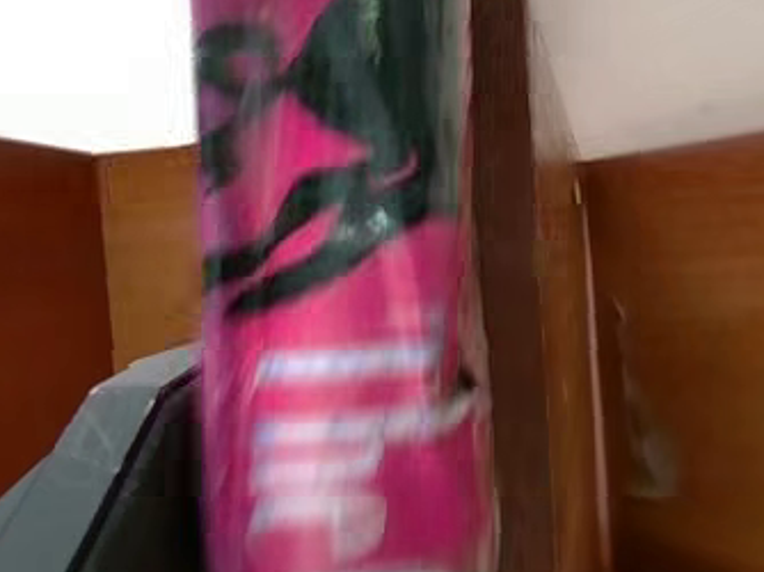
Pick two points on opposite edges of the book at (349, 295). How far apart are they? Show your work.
Real size ~ 2.2 cm
Edges: (203, 299), (475, 292)
Apparent size = sqrt((475 - 203)**2 + (299 - 292)**2) = 272 px
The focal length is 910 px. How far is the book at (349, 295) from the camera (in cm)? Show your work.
Depth = focal length * real size / apparent size = 910 * 2.2 / 272 = 7.4 cm
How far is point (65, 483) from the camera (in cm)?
6.9
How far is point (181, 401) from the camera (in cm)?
7.8
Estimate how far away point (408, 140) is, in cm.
7.0
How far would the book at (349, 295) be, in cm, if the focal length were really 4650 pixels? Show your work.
Depth = focal length * real size / apparent size = 4650 * 2.2 / 272 = 37.6 cm
